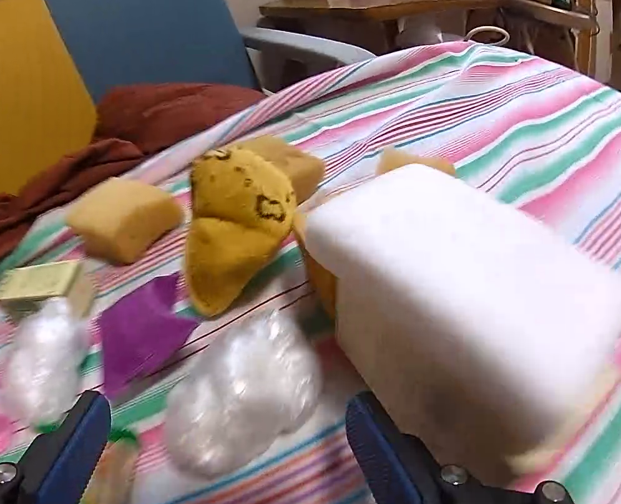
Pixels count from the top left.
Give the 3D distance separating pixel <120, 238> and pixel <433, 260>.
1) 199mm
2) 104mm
1)
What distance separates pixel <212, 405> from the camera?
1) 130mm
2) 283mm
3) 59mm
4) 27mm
1)
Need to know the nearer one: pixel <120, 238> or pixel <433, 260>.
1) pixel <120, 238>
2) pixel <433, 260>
2)
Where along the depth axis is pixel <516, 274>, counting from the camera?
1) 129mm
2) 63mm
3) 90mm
3)
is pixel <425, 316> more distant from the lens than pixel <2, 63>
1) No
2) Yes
1)
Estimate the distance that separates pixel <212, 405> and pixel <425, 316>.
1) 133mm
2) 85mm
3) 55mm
2)
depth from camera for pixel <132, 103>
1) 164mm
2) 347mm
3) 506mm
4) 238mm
3)
